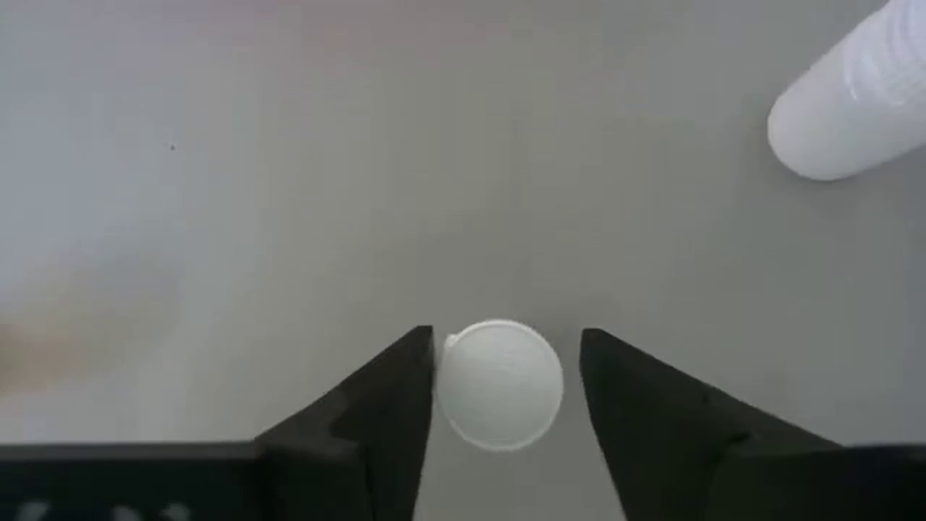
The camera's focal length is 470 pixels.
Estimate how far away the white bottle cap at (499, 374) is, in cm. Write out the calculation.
Physical span ≈ 2.9 cm
Edge pixels: (494, 452), (504, 320)
Span in the image = sqrt((504 - 494)^2 + (452 - 320)^2) = 132 px
Depth = focal length * physical span / span in the image = 470 * 2.9 / 132 = 10.3 cm
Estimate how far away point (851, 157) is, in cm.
12.2
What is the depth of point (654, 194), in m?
0.15
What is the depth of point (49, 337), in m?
0.18
